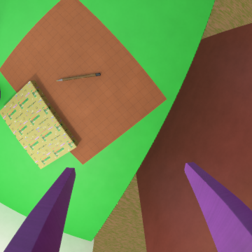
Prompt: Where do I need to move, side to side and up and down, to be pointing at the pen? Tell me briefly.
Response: Roughly 90 millimeters to the left and 51 millimeters up.

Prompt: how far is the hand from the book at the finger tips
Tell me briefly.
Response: My estimate: 339 millimeters.

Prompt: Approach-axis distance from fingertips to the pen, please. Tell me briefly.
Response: Estimated 284 millimeters.

